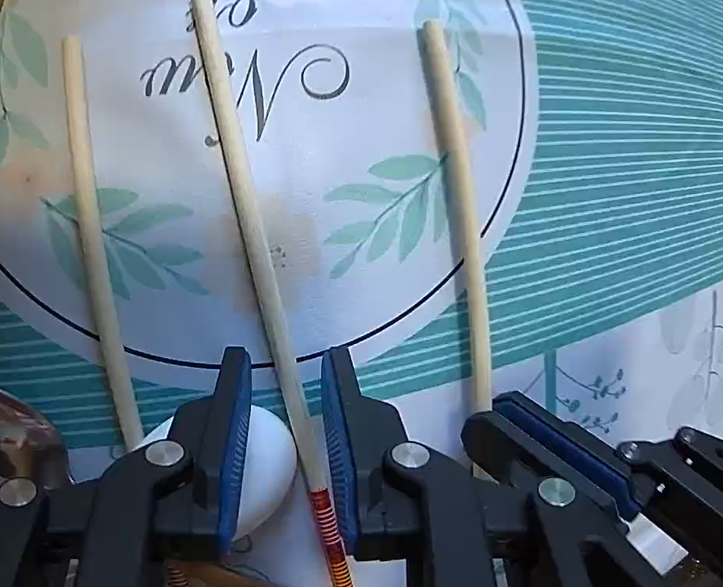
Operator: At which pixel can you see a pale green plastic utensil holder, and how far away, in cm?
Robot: not in the image
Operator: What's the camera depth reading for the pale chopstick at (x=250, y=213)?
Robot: 13.0 cm
